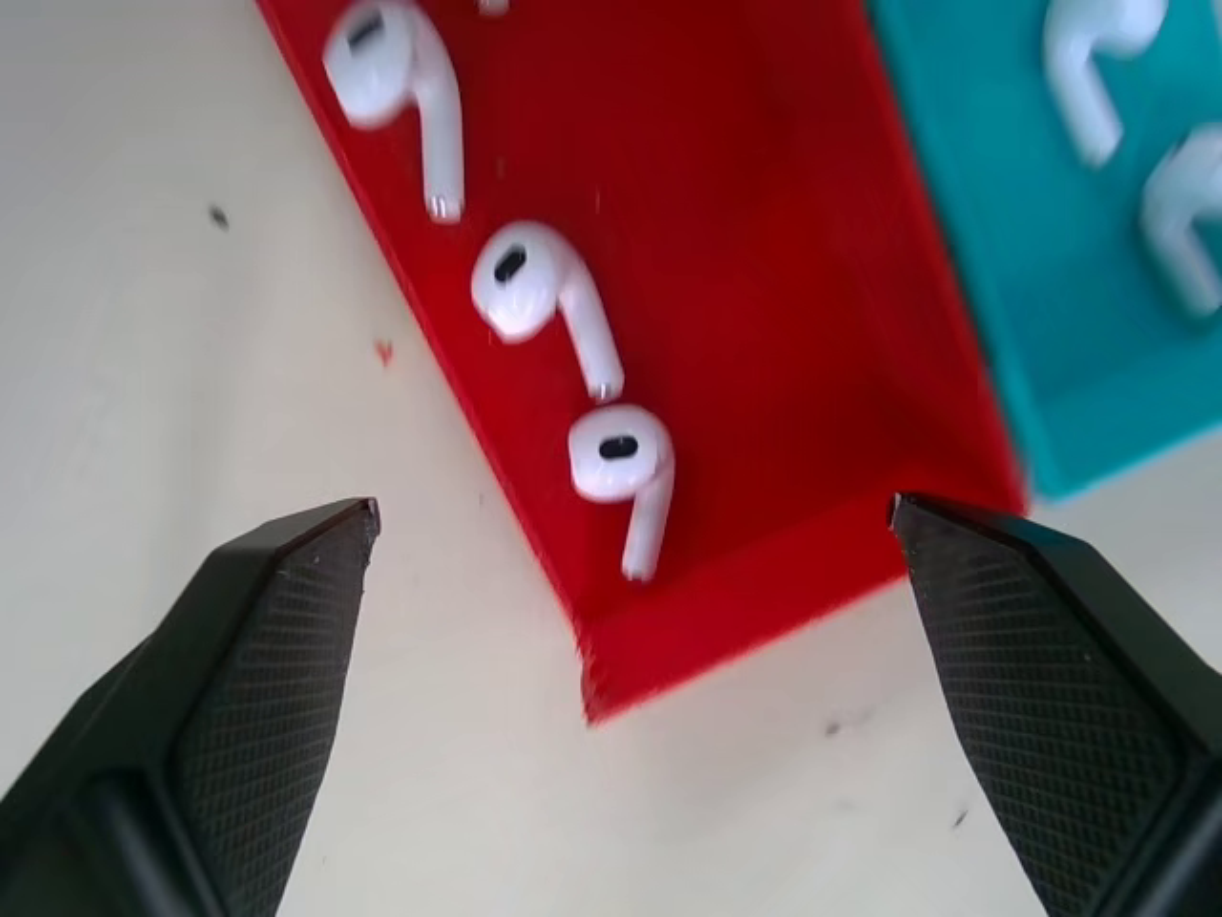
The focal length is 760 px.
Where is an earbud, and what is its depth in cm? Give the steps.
Location: (527, 276)
Edges: (480, 254), (613, 340)
Apparent size = √((613 - 480)² + (340 - 254)²) = 158 px
Real size ≈ 2.8 cm
Distance from the camera = focal length × real size / apparent size = 760 × 2.8 / 158 = 13.5 cm
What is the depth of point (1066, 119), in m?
0.14
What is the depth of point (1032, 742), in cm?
7.3
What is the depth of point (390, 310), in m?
0.13
